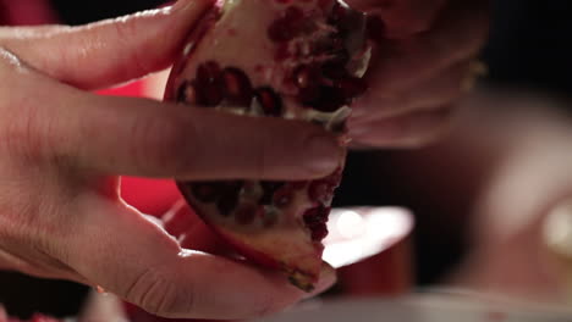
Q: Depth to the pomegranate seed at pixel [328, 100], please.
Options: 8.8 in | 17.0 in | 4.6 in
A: 8.8 in
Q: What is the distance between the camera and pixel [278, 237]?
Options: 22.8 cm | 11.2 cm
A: 22.8 cm
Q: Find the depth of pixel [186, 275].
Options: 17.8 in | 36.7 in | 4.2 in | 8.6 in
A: 8.6 in
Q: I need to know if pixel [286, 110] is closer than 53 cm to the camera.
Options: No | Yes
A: Yes
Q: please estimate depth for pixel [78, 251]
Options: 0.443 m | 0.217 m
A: 0.217 m
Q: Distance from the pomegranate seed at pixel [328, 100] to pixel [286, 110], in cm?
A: 1.1 cm.
